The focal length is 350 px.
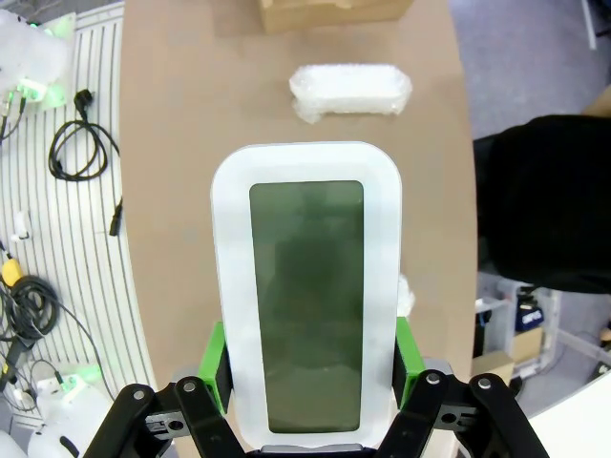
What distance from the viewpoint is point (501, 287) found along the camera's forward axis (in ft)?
4.975

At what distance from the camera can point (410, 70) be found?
1.733ft

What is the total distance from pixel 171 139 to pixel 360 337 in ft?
1.609

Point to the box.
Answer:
(334, 12)

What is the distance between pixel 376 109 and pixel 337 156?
0.436 m

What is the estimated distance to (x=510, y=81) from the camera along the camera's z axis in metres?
1.492

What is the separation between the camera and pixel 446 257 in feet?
1.877

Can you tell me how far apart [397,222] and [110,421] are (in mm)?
108

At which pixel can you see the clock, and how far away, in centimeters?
(305, 287), 11.4 centimeters

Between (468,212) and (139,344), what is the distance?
71.4 cm

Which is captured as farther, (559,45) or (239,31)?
(559,45)

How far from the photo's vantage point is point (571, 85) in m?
1.546

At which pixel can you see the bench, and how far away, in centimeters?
[192,143], 51.1 centimeters

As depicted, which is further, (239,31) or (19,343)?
(19,343)

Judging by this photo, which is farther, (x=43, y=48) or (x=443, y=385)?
(x=43, y=48)

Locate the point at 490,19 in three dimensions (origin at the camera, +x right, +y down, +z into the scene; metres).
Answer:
(0.996, -1.174, 1.437)

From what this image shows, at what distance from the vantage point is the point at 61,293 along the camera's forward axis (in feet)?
2.119

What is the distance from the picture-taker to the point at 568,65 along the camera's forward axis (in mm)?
1531

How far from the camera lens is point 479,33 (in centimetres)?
143.9

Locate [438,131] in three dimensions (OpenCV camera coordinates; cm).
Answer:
(22.5, -17.9, 54.5)
